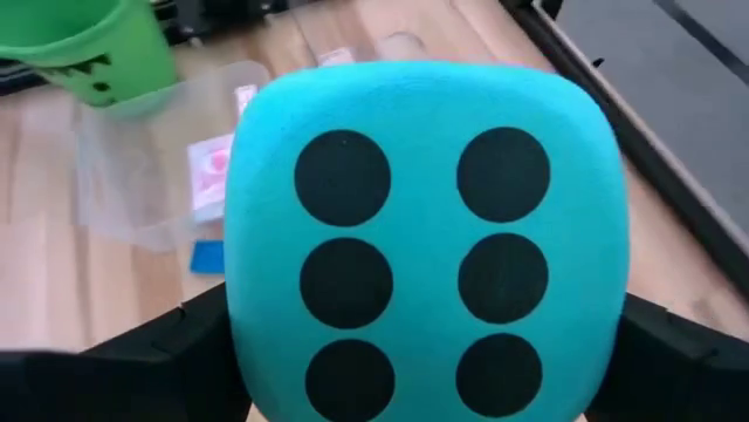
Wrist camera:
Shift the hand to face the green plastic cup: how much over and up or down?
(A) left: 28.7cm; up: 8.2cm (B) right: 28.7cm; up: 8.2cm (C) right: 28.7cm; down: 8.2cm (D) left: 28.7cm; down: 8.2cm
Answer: (A)
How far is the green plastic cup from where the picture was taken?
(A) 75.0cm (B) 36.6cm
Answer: (B)
